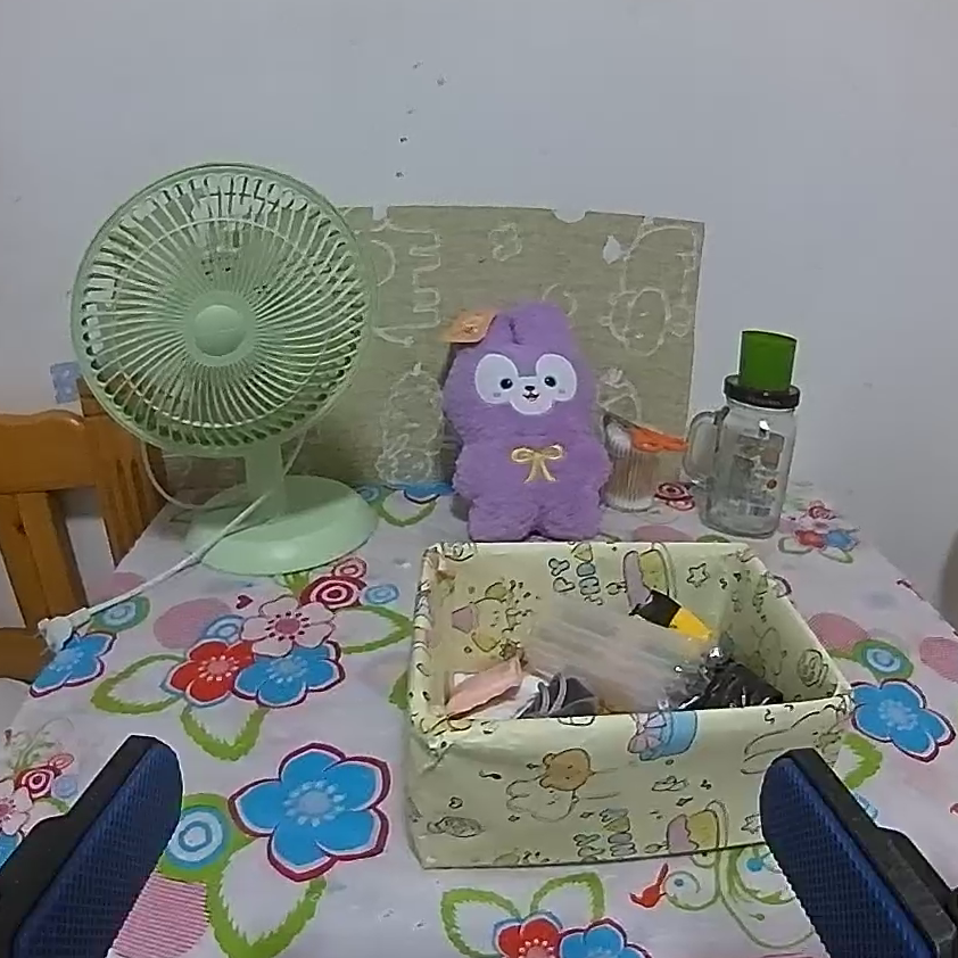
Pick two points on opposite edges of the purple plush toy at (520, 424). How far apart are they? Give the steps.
Real span: about 13.0 cm
Opposite edges: (458, 432), (600, 415)
Span in pixels = sqrt((600 - 458)^2 + (432 - 415)^2) = 143 px
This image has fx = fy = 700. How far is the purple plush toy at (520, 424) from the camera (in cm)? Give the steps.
Distance from the camera = focal length * real span / span in pixels = 700 * 13.0 / 143 = 63.6 cm
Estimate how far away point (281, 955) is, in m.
0.264
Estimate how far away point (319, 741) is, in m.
0.392
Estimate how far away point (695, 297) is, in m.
0.662
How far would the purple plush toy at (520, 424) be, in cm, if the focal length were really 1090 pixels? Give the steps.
Distance from the camera = focal length * real span / span in pixels = 1090 * 13.0 / 143 = 99.1 cm
